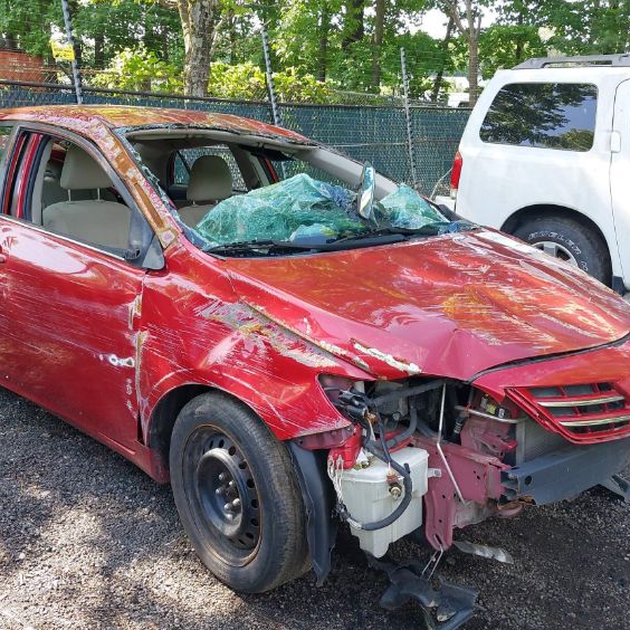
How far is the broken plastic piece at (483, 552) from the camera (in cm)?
293.4
